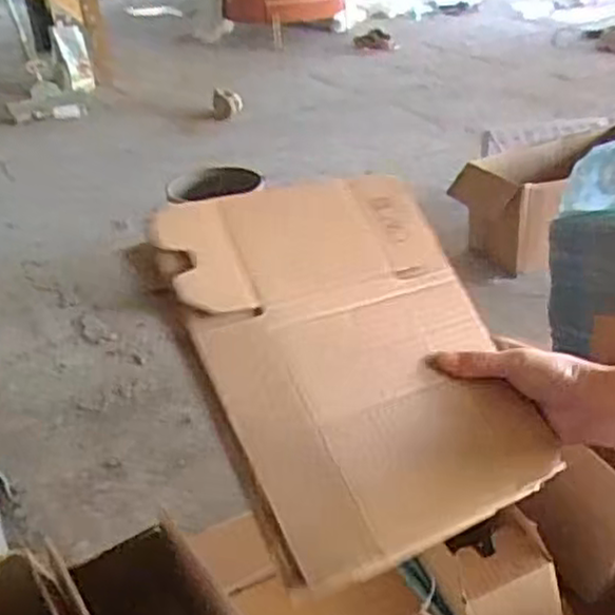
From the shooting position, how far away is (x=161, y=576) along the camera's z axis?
0.616m

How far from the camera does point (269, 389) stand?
0.472 meters

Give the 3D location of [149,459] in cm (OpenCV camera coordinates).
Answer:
(-32.1, 31.0, 153.6)

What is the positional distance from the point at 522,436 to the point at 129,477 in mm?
1150

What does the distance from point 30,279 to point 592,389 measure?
210.4cm

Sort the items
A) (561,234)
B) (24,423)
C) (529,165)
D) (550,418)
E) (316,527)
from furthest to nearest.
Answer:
(529,165) → (24,423) → (561,234) → (550,418) → (316,527)

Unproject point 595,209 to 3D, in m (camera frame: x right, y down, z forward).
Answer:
(0.430, -0.146, 1.116)

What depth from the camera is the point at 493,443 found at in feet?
1.633

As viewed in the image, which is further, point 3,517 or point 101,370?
point 101,370

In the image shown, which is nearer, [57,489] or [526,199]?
[57,489]

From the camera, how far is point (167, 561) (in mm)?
625

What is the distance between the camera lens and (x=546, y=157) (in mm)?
2176

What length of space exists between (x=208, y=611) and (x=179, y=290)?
29.1cm

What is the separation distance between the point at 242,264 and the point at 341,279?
0.072m

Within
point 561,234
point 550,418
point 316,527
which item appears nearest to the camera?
point 316,527

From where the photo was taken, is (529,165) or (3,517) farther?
(529,165)

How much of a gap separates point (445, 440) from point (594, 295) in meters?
0.712

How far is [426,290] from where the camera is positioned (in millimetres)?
558

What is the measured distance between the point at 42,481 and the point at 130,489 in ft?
0.592

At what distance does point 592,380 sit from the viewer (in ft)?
1.653

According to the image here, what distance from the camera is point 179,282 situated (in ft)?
1.594

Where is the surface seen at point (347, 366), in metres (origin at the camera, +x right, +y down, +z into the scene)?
(0.027, 0.040, 0.501)

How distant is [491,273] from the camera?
83.68 inches
